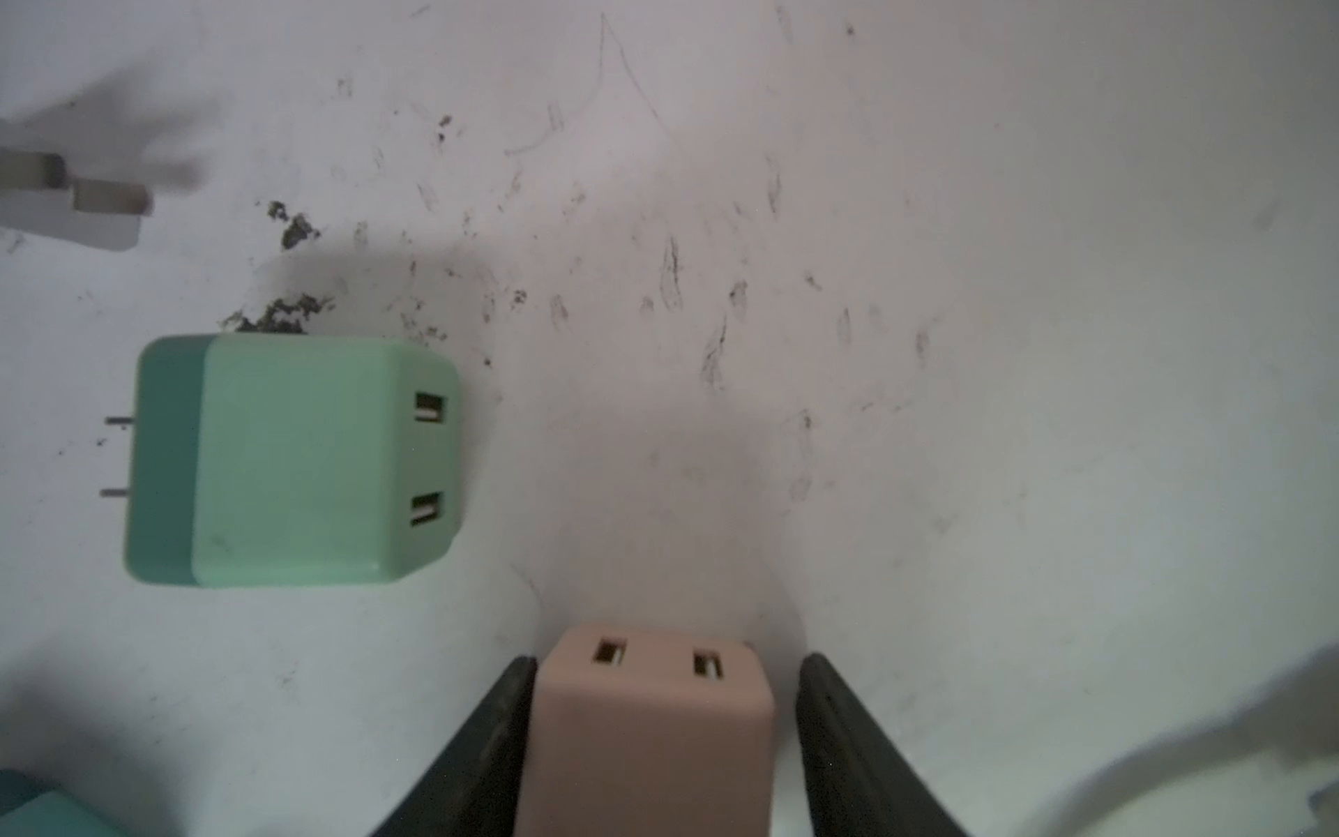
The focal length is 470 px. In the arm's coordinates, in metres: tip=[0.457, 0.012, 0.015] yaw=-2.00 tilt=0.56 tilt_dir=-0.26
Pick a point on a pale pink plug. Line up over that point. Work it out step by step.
Pale pink plug: at (653, 724)
Going straight down, the gripper lands at: (662, 679)
Offset right in the image ≈ 0.001 m
Offset up in the image ≈ 0.003 m
Image right, in the arm's axes = (cos(yaw), sin(yaw)) = (cos(-2.00), sin(-2.00)) = (-0.416, -0.909)
Image up, in the arm's axes = (-sin(yaw), cos(yaw)) = (0.909, -0.416)
Move = offset right × image right + offset up × image up = 0.001 × (-0.416, -0.909) + 0.003 × (0.909, -0.416) = (0.002, -0.002) m
New position = tip + move = (0.457, 0.012) + (0.002, -0.002) = (0.459, 0.010) m
Distance to move = √(0.002² + (-0.002)²) = 0.003 m
Lined up to begin with (within 0.02 m)? 0.003 < 0.02, so yes
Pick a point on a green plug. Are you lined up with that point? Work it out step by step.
Green plug: at (290, 464)
Going straight down, the gripper lands at: (662, 679)
Offset right in the image ≈ -0.059 m
Offset up in the image ≈ 0.041 m
Image right, in the arm's axes = (cos(yaw), sin(yaw)) = (cos(-2.00), sin(-2.00)) = (-0.416, -0.909)
Image up, in the arm's axes = (-sin(yaw), cos(yaw)) = (0.909, -0.416)
Move = offset right × image right + offset up × image up = -0.059 × (-0.416, -0.909) + 0.041 × (0.909, -0.416) = (0.062, 0.037) m
New position = tip + move = (0.457, 0.012) + (0.062, 0.037) = (0.519, 0.049) m
Distance to move = √(0.062² + 0.037²) = 0.072 m
Lined up (within 0.02 m)? 0.072 ≥ 0.02, so no
